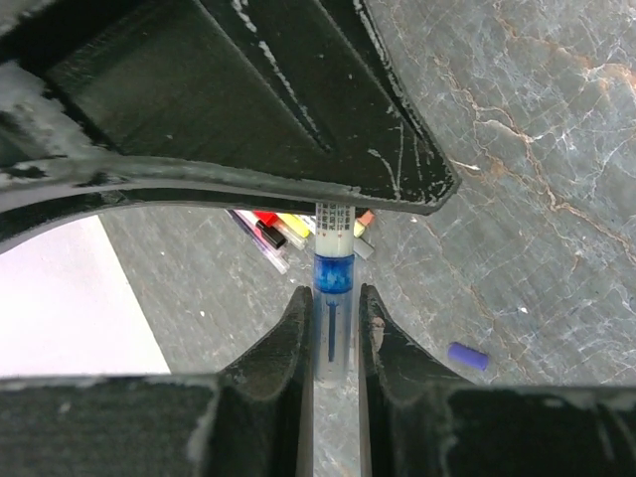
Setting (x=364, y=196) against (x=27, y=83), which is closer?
(x=27, y=83)

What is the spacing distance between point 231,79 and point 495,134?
24.4 centimetres

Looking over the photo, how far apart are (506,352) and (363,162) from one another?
11.08 inches

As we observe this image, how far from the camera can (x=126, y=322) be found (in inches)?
26.60

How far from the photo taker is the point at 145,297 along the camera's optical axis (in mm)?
646

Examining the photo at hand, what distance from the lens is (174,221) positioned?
54.7cm

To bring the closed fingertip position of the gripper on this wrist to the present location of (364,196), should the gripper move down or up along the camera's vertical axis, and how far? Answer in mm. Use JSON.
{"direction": "up", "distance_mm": 29}

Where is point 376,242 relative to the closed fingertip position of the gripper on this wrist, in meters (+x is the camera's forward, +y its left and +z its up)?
(0.222, -0.043, 0.015)

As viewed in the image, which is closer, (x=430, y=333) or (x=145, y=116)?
(x=145, y=116)

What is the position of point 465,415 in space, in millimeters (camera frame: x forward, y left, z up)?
(32, -11, -14)

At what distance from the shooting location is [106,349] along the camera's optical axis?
2.116ft

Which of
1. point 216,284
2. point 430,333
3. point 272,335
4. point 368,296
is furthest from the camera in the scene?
point 216,284

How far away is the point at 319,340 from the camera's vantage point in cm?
12.7

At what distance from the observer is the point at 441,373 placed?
78 millimetres

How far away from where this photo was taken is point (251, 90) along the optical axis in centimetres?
9.1

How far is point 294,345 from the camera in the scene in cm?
9.3

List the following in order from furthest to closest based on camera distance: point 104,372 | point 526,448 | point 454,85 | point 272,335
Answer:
point 104,372, point 454,85, point 272,335, point 526,448

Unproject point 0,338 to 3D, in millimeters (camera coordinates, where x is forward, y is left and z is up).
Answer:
(567, 402, -127)

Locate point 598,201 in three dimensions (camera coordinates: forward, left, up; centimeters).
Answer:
(25.9, -17.7, 2.4)

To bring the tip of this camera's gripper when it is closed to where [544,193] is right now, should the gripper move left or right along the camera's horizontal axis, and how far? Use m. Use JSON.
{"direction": "right", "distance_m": 0.144}

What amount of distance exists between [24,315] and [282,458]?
0.661 m

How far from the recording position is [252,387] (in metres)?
0.071

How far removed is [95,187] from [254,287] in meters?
0.408

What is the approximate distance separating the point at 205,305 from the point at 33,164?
49.6 cm

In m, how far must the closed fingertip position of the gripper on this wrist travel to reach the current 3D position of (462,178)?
0.198

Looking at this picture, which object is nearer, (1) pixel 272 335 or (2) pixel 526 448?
(2) pixel 526 448
